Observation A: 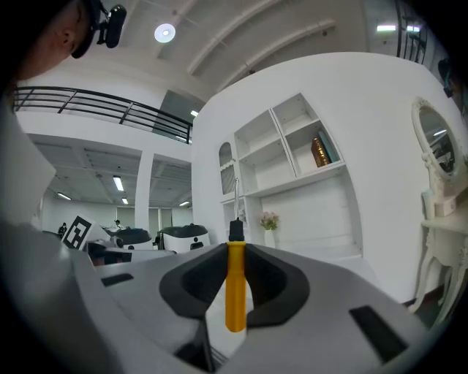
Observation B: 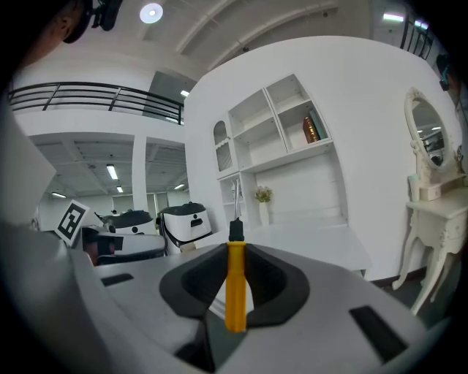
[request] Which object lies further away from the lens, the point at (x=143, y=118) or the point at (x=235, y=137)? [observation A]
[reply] point at (x=143, y=118)
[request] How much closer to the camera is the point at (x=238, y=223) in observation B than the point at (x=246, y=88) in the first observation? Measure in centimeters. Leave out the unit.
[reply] 120.2
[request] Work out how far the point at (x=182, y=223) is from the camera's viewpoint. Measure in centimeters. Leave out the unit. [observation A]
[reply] 628.3
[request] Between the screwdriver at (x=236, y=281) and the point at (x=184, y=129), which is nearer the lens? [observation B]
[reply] screwdriver at (x=236, y=281)
